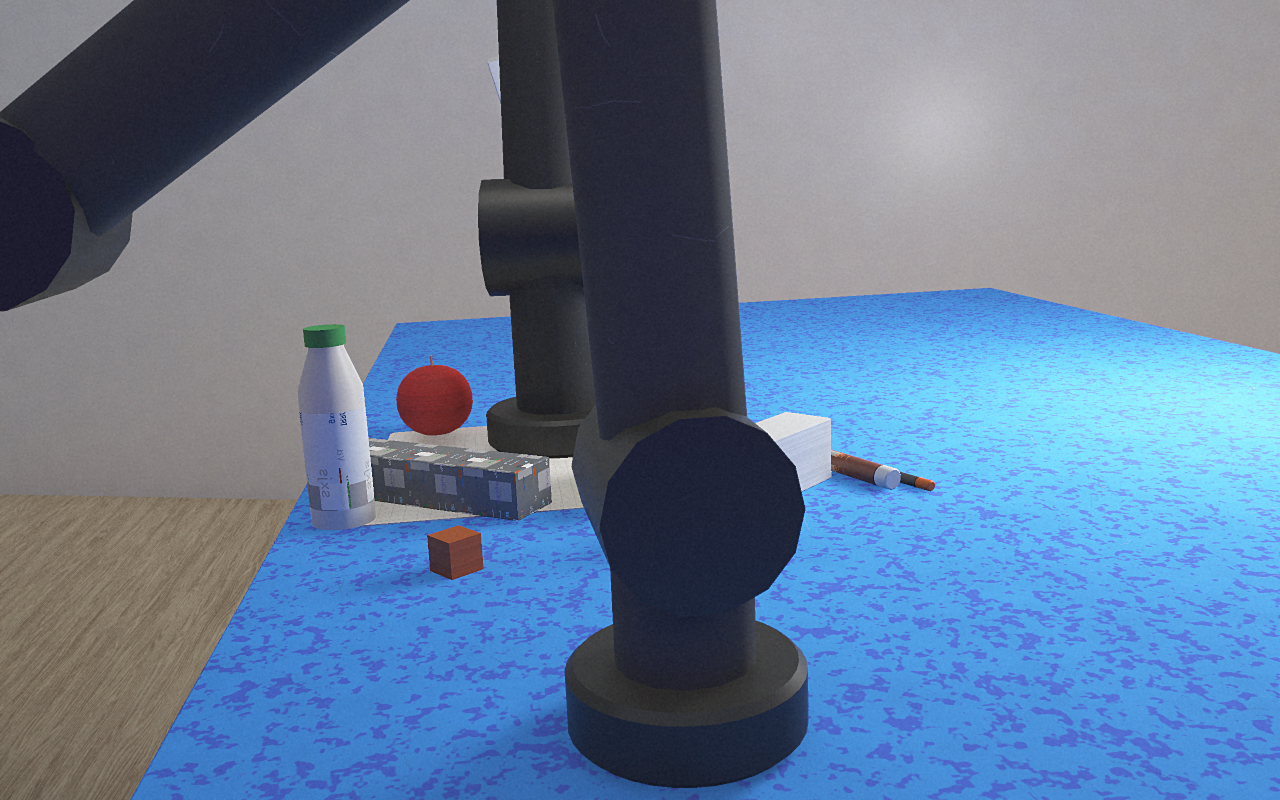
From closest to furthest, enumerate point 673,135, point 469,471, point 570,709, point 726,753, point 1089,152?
point 673,135 → point 726,753 → point 570,709 → point 469,471 → point 1089,152

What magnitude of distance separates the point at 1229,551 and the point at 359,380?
0.613 m

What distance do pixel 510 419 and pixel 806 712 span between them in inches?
21.58

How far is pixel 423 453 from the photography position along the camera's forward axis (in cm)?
86.3

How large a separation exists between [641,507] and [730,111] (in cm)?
297.2

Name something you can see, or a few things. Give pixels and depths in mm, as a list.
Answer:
- box [459, 479]: 824 mm

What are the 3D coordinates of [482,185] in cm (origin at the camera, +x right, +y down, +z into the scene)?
(-14.2, -19.4, 96.8)

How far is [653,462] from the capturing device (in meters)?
0.427

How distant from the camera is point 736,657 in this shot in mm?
473

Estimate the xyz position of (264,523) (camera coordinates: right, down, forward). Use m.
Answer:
(-1.248, 0.411, 3.557)

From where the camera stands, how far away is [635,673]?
47.6cm

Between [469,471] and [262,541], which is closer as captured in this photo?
[469,471]

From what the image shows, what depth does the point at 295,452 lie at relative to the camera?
376.6 centimetres

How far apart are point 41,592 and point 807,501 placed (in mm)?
2898

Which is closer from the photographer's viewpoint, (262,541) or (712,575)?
(712,575)

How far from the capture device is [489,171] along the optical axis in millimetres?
3419

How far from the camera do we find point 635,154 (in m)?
0.417

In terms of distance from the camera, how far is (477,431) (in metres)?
1.090
